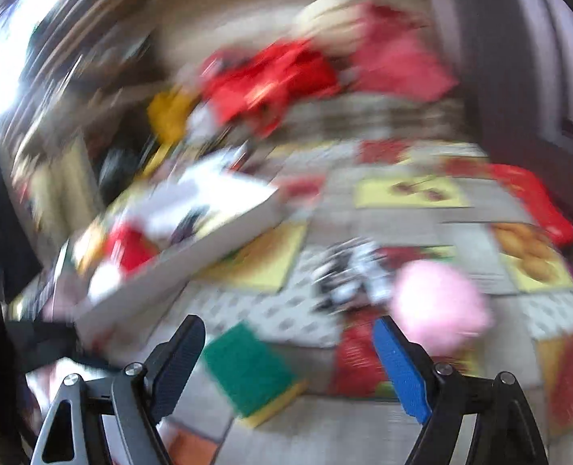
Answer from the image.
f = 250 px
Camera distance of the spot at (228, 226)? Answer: Roughly 25.6 cm.
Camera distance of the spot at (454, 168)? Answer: Roughly 38.2 cm.
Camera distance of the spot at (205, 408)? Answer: Roughly 12.8 cm.
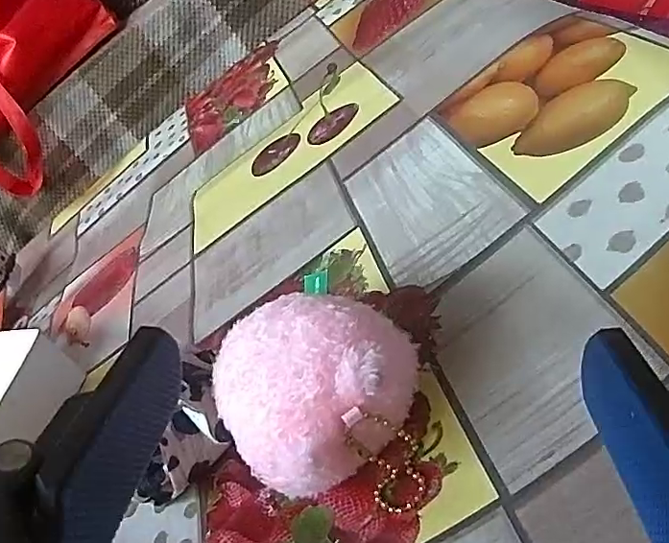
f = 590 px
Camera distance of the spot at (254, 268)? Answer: Roughly 30.7 cm.
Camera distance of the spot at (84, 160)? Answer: Roughly 74.5 cm.
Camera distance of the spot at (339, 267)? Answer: Roughly 26.0 cm.
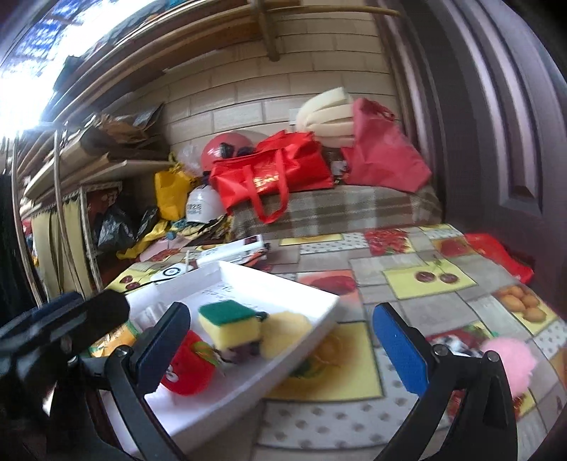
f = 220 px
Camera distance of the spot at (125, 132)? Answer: Roughly 70.7 cm.
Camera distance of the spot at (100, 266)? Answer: Roughly 81.8 cm.
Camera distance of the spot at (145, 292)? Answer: Roughly 23.0 cm.
